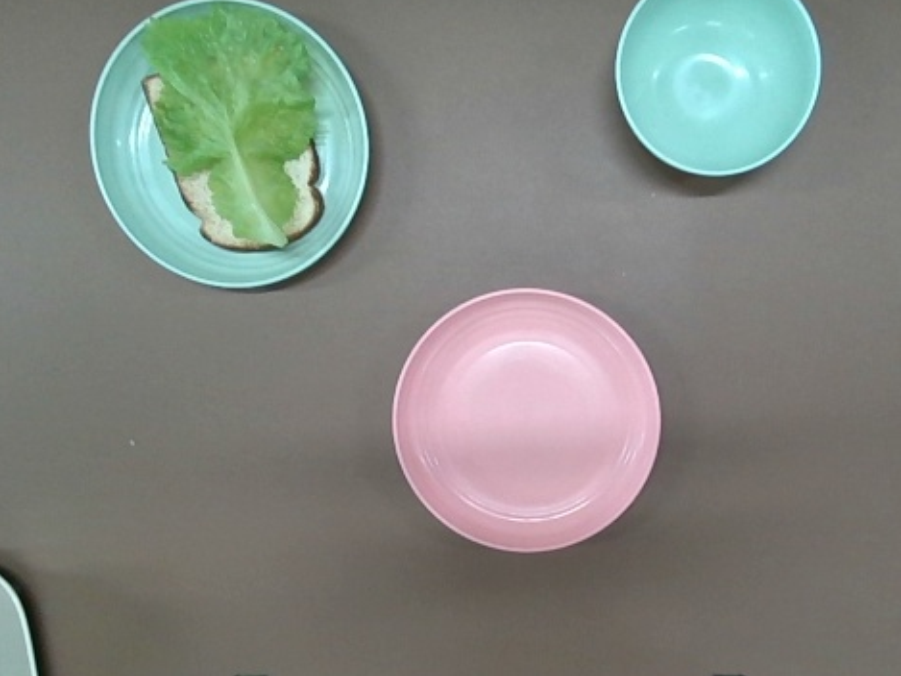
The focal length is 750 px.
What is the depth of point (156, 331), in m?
0.573
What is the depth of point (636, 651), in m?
0.601
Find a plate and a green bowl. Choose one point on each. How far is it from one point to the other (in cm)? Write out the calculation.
Plate: pixel (527, 417), depth ≈ 57.4 cm
Green bowl: pixel (719, 47), depth ≈ 52.2 cm
Difference across the image ≈ 29.5 cm
Depth difference = 57.4 - 52.2 = 5.2 cm
Total distance = sqrt(difference across the image^2 + depth difference^2) = sqrt(29.5^2 + 5.2^2) = 30.0 cm
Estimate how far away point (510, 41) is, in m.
0.537
